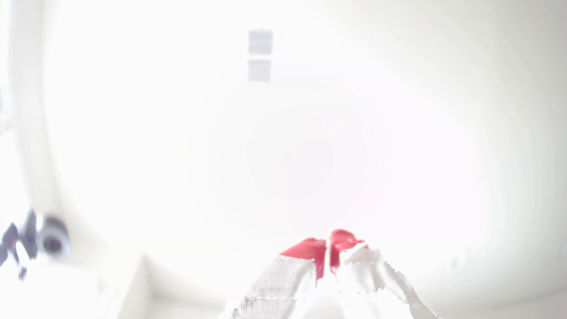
The real-world distance between pixel (253, 133) and pixel (505, 175) is approximately 934mm.
The estimated depth of pixel (505, 175) from the camera is 1170mm.
The real-world distance between pixel (236, 113) and pixel (156, 252) is approximately 657mm.
The scene depth at pixel (236, 113) is 1137mm.
From the viewpoint of this photo, pixel (253, 133) is 1155mm away.
Pixel (216, 144) and pixel (173, 252) sit about 489mm from each other.
